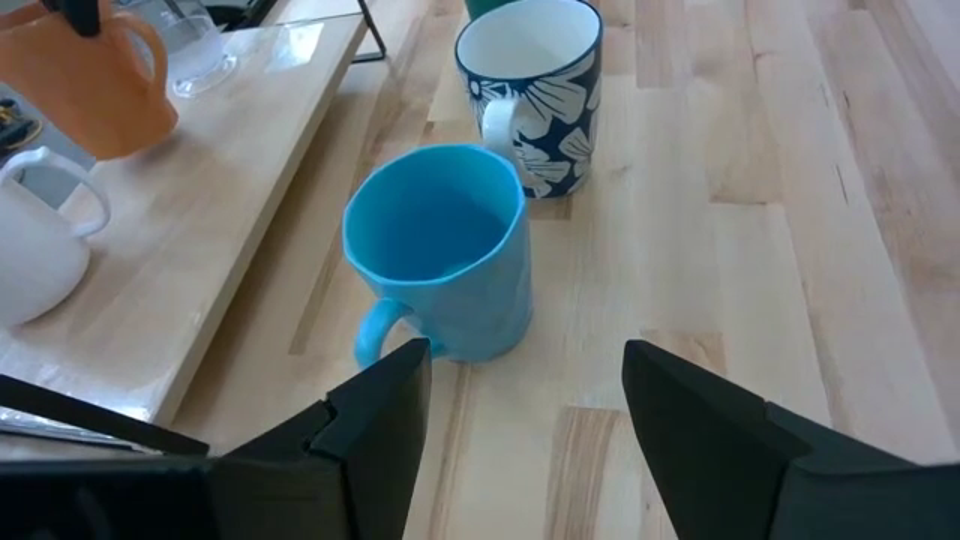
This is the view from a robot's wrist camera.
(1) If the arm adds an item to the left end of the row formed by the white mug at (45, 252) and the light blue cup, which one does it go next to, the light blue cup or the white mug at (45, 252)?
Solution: the white mug
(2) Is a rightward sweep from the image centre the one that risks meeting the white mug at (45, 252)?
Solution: no
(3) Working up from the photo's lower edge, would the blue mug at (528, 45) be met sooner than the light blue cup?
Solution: no
